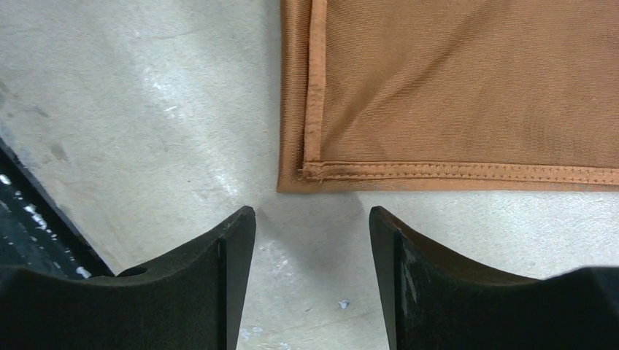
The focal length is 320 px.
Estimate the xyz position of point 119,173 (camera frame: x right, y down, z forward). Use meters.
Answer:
(-0.097, -0.004, 0.155)

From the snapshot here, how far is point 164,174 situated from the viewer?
0.155m

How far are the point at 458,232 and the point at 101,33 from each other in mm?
196

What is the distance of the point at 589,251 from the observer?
0.172 metres

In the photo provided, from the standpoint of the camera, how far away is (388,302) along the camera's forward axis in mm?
115

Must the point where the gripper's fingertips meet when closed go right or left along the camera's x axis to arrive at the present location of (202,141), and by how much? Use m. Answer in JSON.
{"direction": "left", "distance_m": 0.053}

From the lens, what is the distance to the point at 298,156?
0.484 ft

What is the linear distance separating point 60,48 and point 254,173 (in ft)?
0.336

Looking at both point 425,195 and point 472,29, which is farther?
point 425,195

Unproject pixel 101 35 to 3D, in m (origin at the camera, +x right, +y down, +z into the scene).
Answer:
(-0.096, -0.065, 0.139)

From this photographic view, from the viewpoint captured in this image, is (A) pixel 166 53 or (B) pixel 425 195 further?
(B) pixel 425 195

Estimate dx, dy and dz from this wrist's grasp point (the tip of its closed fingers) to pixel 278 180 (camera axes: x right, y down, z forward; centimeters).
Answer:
(-1.6, -1.5, 0.3)

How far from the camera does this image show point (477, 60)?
143 millimetres

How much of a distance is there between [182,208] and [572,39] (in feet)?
0.658

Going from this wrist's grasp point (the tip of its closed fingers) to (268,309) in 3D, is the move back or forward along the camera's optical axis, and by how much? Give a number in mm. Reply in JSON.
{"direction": "forward", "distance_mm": 26}

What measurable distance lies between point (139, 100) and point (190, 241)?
86 mm

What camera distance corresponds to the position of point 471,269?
0.250ft

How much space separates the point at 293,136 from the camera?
144 millimetres

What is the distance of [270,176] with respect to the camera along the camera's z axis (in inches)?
6.19

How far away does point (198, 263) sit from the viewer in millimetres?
81

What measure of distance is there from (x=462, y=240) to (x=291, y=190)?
3.74 inches

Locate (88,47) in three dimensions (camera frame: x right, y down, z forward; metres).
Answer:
(-0.102, -0.060, 0.141)

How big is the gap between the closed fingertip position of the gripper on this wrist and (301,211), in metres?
0.014

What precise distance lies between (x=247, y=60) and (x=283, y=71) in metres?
0.020
